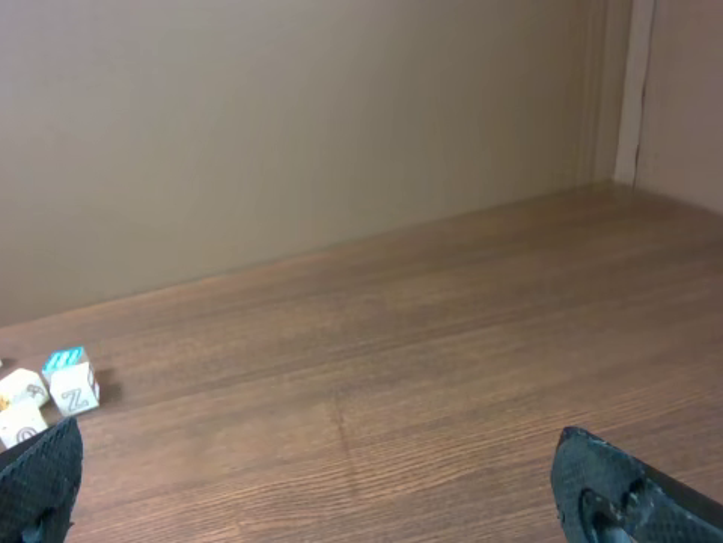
Looking at this photo, what's the depth of the spot at x=469, y=121? Measure in inches.
Answer:
25.5 inches
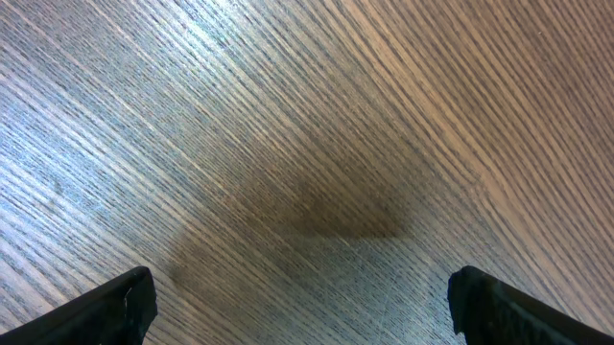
Looking at this photo, what's the depth of the spot at x=309, y=192? Measure in inches.
Answer:
4.2 inches
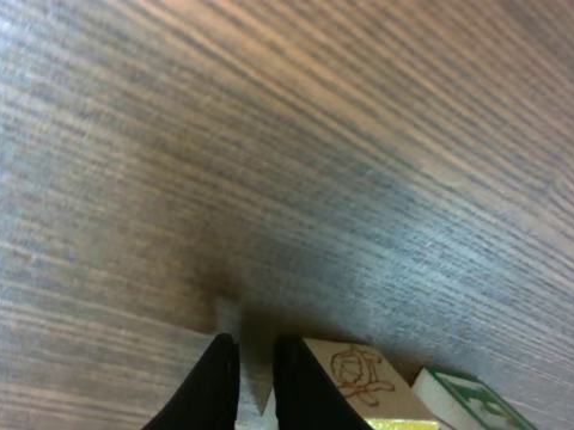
Looking at this photo, what's the depth of the spot at x=470, y=319? Measure in inches.
Answer:
5.2 inches
